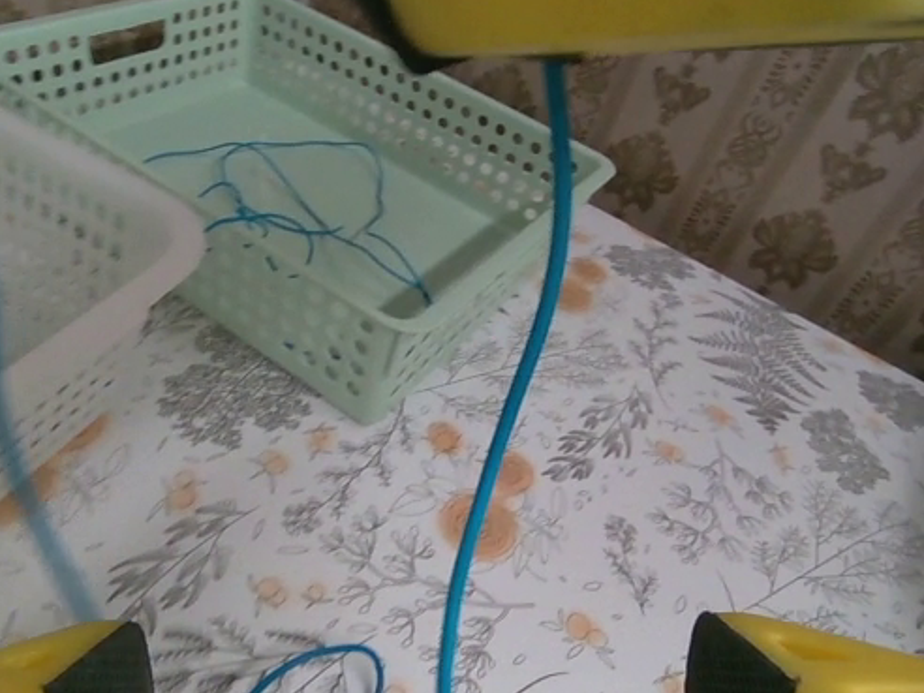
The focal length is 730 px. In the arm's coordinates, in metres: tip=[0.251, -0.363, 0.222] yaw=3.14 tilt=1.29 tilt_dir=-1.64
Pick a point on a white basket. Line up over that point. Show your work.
White basket: at (87, 241)
Going straight down, the gripper lands at: (418, 650)
Error right in the picture ~ -0.125 m
Error up in the picture ~ 0.242 m
Picture right, in the arm's axes = (cos(yaw), sin(yaw)) = (cos(3.14), sin(3.14)) = (-1.000, 0.002)
Picture up, in the arm's axes = (-sin(yaw), cos(yaw)) = (-0.002, -1.000)
Move = error right * picture right + error up * picture up = -0.125 * (-1.000, 0.002) + 0.242 * (-0.002, -1.000) = (0.125, -0.242) m
Goal = tip + move = (0.251, -0.363) + (0.125, -0.242) = (0.376, -0.605) m
Length of the move = sqrt(0.125**2 + (-0.242)**2) = 0.272 m
Lined up already (within 0.02 m)? 0.272 >= 0.02, so no
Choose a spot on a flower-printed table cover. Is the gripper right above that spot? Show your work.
Flower-printed table cover: at (712, 457)
Going straight down, the gripper lands at: (418, 650)
Error right in the picture ~ 0.224 m
Error up in the picture ~ 0.240 m
Picture right, in the arm's axes = (cos(yaw), sin(yaw)) = (cos(3.14), sin(3.14)) = (-1.000, 0.002)
Picture up, in the arm's axes = (-sin(yaw), cos(yaw)) = (-0.002, -1.000)
Move = error right * picture right + error up * picture up = 0.224 * (-1.000, 0.002) + 0.240 * (-0.002, -1.000) = (-0.224, -0.240) m
Goal = tip + move = (0.251, -0.363) + (-0.224, -0.240) = (0.027, -0.603) m
Length of the move = sqrt((-0.224)**2 + (-0.240)**2) = 0.328 m
Lined up (within 0.02 m)? 0.328 >= 0.02, so no
